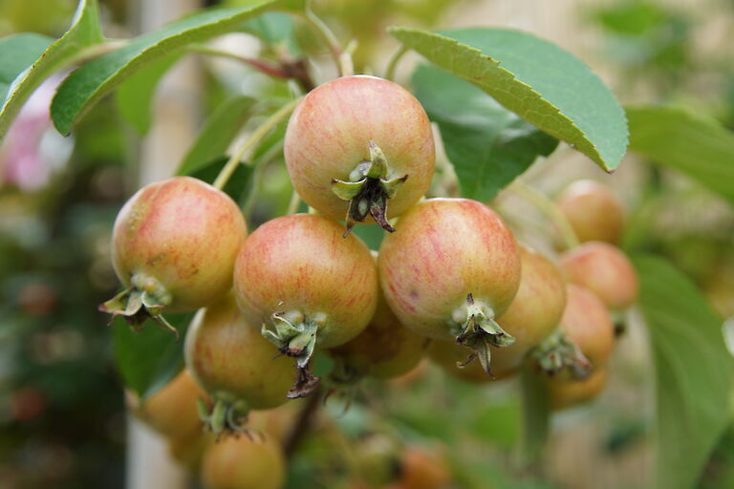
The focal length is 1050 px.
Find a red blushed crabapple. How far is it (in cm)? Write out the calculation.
Location: (305, 287)
Edge pixels: (290, 216), (314, 388)
Size in the image = √((314 - 290)² + (388 - 216)²) = 174 px
Actual size ≈ 3.3 cm
Distance from the camera = focal length · actual size / size in the image = 1050 · 3.3 / 174 = 19.9 cm
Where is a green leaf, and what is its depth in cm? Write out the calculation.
Location: (532, 85)
Edge pixels: (393, 28), (626, 135)
Size in the image = √((626 - 393)² + (135 - 28)²) = 256 px
Actual size ≈ 5.2 cm
Distance from the camera = focal length · actual size / size in the image = 1050 · 5.2 / 256 = 21.3 cm
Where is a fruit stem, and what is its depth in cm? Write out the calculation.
Location: (253, 141)
Edge pixels: (213, 184), (299, 96)
Size in the image = √((299 - 213)² + (184 - 96)²) = 123 px
Actual size ≈ 2.9 cm
Distance from the camera = focal length · actual size / size in the image = 1050 · 2.9 / 123 = 24.8 cm
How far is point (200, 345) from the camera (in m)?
0.221
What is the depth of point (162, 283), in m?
0.208
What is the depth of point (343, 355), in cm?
22.8
